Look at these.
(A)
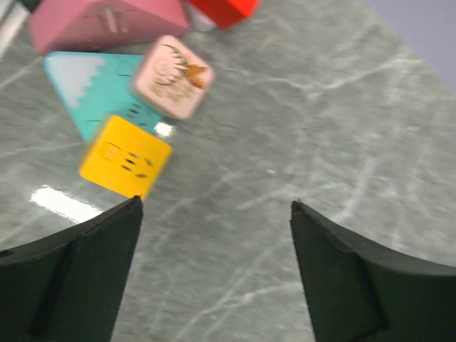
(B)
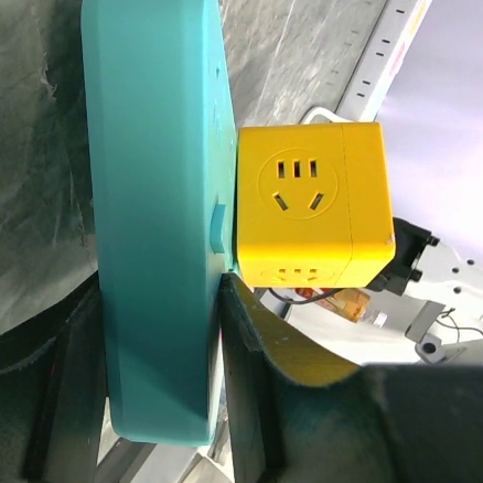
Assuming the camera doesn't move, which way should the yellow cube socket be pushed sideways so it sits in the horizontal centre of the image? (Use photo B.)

Left

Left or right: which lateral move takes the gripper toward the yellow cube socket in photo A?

Left

